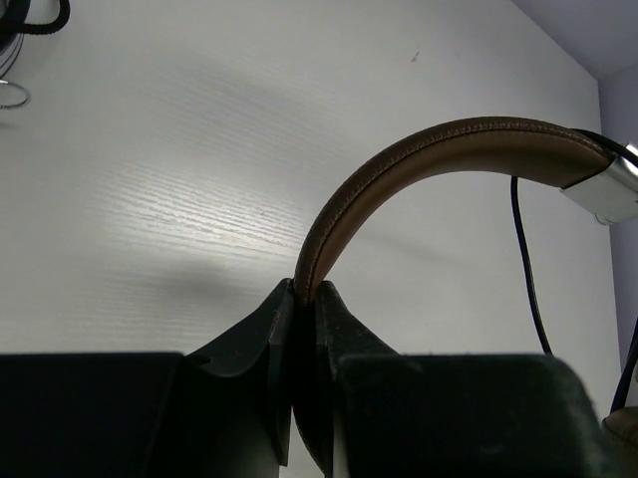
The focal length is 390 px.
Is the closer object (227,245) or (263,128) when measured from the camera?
(227,245)

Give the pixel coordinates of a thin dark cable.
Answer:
[528,269]

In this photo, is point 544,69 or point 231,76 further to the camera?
point 544,69

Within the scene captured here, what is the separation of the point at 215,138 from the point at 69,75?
88 mm

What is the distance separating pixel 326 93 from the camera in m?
0.324

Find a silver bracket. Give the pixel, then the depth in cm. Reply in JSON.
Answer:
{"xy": [606, 189], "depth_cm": 14.5}

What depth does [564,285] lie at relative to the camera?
51.0 centimetres

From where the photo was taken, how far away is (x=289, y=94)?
30.3cm

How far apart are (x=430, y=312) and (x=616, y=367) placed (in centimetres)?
40.8

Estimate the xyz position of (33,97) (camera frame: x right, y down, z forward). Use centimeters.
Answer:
(-15.5, -7.9, 20.7)

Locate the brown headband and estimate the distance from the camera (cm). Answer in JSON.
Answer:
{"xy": [449, 139], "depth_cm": 12.3}

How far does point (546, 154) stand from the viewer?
0.133m

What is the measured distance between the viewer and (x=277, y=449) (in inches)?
3.11

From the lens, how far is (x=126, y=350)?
8.48 inches

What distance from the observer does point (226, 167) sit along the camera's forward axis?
10.43 inches

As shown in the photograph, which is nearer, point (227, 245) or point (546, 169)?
point (546, 169)

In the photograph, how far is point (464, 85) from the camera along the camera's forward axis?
44.3 centimetres

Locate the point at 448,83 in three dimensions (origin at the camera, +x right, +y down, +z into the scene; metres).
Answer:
(0.139, -0.177, 0.425)

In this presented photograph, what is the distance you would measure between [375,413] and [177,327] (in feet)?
0.732

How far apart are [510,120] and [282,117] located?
20.1 cm
